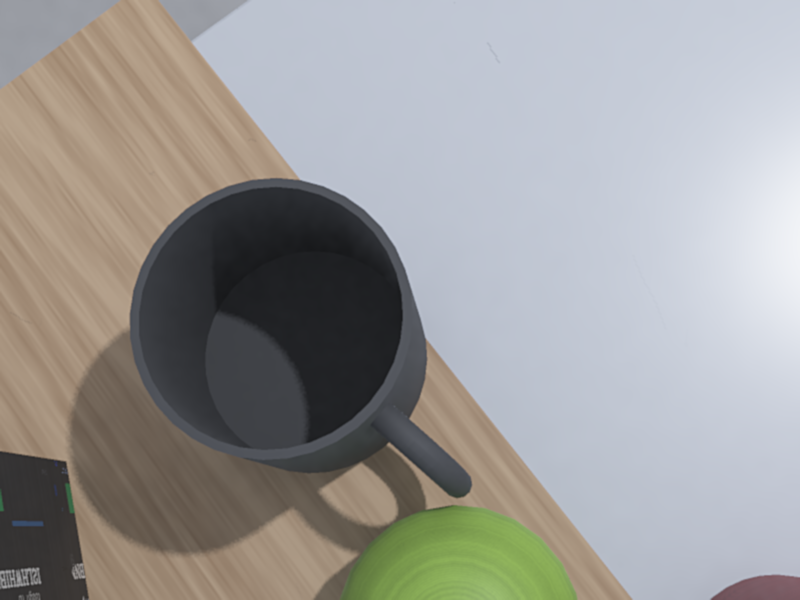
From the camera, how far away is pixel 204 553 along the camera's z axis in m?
0.45

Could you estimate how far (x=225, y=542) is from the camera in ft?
1.47

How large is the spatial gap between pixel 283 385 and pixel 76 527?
0.10 meters

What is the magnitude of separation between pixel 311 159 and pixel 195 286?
83 millimetres

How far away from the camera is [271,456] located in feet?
1.18

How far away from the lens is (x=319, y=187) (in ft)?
1.23

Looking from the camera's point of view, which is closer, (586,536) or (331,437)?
(331,437)

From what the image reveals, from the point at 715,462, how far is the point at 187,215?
217 millimetres

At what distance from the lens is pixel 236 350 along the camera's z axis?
45.8cm

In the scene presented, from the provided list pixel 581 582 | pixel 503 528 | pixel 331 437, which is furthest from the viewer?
pixel 581 582

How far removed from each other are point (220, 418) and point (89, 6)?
1.210 ft

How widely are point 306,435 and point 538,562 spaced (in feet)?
0.37

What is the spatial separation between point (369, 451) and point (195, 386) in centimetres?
6.9

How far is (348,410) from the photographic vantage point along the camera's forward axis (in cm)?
45.1

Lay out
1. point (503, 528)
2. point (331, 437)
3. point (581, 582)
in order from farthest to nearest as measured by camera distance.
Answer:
point (581, 582) → point (503, 528) → point (331, 437)

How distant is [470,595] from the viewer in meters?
0.36

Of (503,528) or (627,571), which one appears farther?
(627,571)

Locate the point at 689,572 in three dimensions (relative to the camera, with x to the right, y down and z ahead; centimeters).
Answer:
(10.8, 10.1, 43.5)

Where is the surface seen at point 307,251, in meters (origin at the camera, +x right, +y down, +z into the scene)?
(-0.037, -0.019, 0.463)

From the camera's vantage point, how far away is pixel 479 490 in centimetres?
44.5

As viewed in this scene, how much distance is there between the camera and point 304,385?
0.45m

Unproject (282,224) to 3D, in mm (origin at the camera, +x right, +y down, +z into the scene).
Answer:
(-42, -27, 421)

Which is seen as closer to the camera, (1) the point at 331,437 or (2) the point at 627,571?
(1) the point at 331,437
